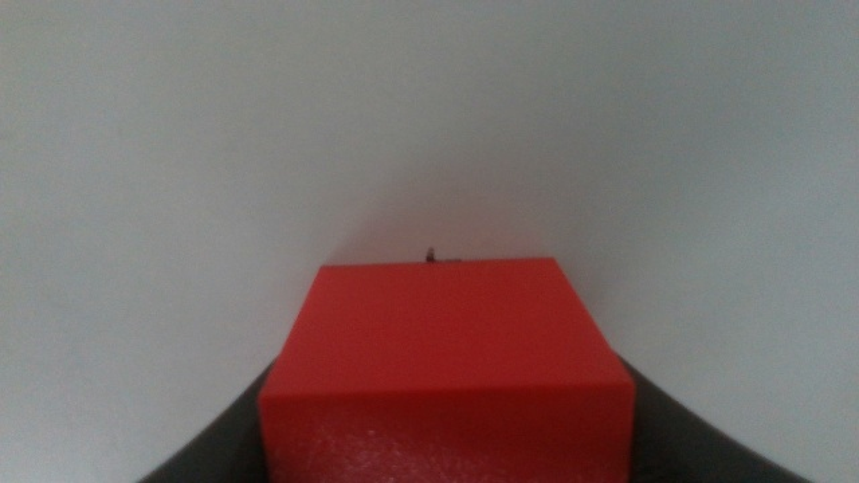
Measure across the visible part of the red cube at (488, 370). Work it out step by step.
Physical span ≈ 5.2 cm
Endpoints: (271, 370), (627, 370)
Span in pixels = 627 - 271 = 356 px
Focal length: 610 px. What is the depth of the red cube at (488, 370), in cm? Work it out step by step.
Distance = focal length * physical span / span in pixels = 610 * 5.2 / 356 = 8.9 cm
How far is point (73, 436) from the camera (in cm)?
13.4
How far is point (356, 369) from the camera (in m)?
0.09
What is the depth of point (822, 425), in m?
0.15
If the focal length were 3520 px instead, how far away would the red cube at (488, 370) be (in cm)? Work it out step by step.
Distance = focal length * physical span / span in pixels = 3520 * 5.2 / 356 = 51.4 cm
